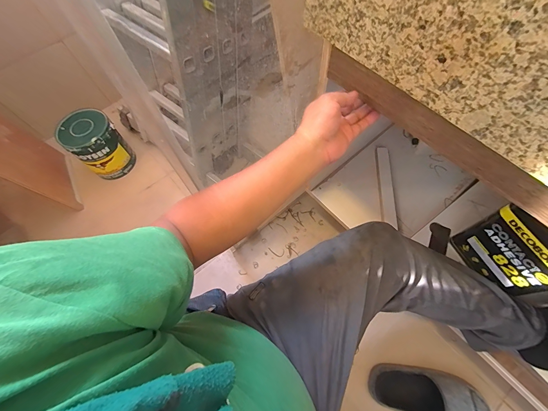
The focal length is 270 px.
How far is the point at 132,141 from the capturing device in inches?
46.03

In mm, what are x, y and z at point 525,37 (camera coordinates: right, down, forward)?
(197, -132, 214)

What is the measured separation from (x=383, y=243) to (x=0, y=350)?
492 millimetres

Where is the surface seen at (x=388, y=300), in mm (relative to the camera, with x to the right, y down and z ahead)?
(221, 182, 526)

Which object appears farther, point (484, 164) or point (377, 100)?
point (377, 100)

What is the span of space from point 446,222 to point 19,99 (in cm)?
149.7

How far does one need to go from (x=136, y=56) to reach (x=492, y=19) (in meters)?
0.927

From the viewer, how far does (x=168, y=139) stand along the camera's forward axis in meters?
0.390

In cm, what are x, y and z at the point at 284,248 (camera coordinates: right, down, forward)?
(3.4, 14.2, 89.8)

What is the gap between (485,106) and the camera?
0.267 m

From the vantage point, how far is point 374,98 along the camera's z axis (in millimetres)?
398

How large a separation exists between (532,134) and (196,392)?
352 millimetres

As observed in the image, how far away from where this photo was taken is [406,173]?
0.833 meters

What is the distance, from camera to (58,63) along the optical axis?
3.426 ft

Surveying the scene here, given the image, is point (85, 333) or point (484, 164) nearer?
point (85, 333)

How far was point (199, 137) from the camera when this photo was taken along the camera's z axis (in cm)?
81.3

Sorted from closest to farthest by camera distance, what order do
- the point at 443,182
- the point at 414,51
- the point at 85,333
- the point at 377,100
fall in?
1. the point at 85,333
2. the point at 414,51
3. the point at 377,100
4. the point at 443,182

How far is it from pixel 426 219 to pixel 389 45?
0.591 metres

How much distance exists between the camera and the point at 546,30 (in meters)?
0.202

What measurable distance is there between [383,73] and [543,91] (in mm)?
156

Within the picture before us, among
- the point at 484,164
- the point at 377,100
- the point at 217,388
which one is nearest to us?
the point at 217,388

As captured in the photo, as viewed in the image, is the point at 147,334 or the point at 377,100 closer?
the point at 147,334

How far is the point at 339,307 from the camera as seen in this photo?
470 millimetres
